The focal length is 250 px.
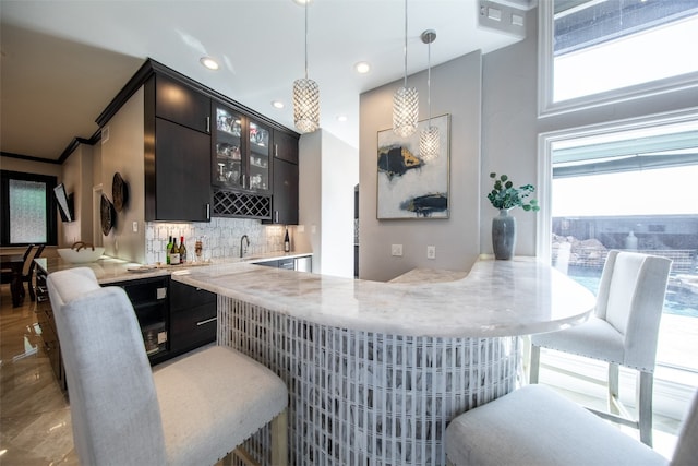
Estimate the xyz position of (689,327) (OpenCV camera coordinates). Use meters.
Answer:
(2.38, 0.66, 1.76)

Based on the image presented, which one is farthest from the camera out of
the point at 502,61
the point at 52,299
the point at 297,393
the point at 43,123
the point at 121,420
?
the point at 43,123

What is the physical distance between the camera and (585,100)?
6.18 ft

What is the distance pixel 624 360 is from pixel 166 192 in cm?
355

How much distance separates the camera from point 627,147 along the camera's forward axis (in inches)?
74.2

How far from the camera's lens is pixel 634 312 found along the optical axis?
1.28m

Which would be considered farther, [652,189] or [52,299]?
[652,189]

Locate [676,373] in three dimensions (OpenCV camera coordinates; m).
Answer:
(2.29, 0.98, 1.77)

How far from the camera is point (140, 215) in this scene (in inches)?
98.8

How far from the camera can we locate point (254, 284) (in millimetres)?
1060

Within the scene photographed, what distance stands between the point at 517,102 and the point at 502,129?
0.77 ft

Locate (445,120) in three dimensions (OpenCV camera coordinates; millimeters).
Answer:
(892, -1038, 2338)

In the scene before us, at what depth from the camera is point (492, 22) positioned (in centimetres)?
190

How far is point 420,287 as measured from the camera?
1000 mm

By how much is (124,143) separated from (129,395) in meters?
3.26

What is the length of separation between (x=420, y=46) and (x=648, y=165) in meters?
1.93

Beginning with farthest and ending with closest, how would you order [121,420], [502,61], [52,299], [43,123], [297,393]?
[43,123]
[502,61]
[297,393]
[52,299]
[121,420]

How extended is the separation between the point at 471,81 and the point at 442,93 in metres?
0.25

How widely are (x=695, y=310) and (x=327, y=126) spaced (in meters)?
3.97

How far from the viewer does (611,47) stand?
1.86 meters

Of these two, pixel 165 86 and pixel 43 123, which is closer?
pixel 165 86

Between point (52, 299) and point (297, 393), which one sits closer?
point (52, 299)

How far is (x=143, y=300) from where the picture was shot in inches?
85.4
